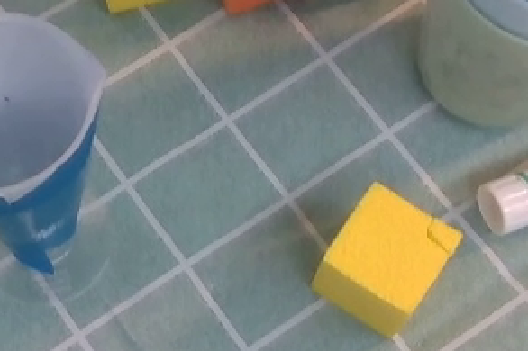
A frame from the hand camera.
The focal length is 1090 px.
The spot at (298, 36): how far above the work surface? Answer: Measured up from the work surface, the spot at (298, 36) is at 0 cm.
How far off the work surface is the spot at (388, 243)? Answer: The spot at (388, 243) is 4 cm above the work surface.
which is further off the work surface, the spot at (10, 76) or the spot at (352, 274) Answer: Of the spot at (10, 76) and the spot at (352, 274), the spot at (10, 76) is higher.
